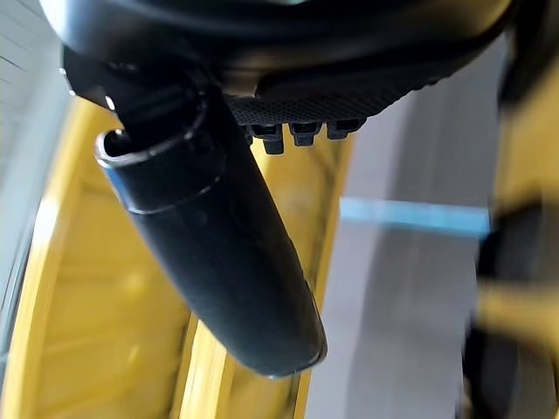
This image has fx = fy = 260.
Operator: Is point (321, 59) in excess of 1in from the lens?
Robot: yes
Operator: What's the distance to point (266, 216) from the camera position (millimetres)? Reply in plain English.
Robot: Point (266, 216) is at a depth of 65mm.
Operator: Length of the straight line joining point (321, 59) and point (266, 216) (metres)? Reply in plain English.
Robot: The direct distance between point (321, 59) and point (266, 216) works out to 0.035m.
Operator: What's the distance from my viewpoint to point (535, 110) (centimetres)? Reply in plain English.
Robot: From the viewpoint of this photo, point (535, 110) is 8.4cm away.
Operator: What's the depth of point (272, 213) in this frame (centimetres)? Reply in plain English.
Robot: The depth of point (272, 213) is 6.7cm.
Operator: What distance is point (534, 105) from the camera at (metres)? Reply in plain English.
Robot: Point (534, 105) appears at a camera distance of 0.085m.
